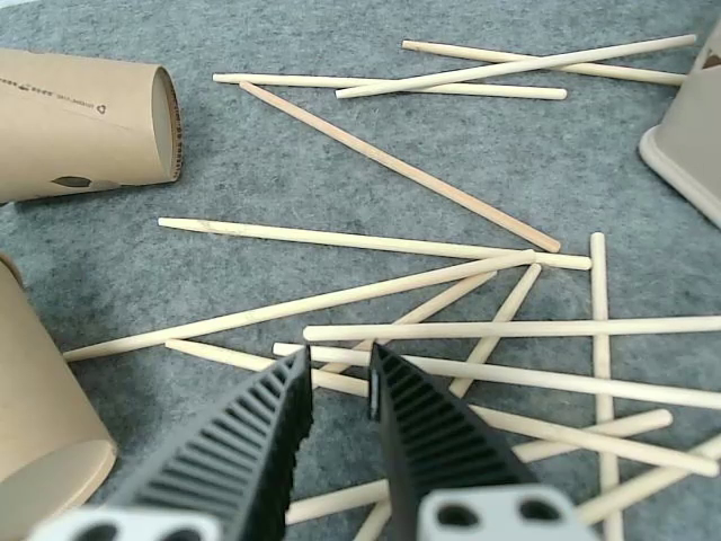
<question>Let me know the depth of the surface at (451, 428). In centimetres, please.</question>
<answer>9.7 centimetres.</answer>
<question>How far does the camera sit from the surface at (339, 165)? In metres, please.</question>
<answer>0.239 metres.</answer>
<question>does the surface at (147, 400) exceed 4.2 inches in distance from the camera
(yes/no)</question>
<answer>Yes.</answer>
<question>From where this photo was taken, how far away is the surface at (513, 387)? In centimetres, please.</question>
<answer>18.1 centimetres.</answer>
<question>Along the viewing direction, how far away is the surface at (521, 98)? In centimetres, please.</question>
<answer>25.3 centimetres.</answer>
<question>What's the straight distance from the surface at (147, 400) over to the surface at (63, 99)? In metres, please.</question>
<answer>0.123 metres.</answer>
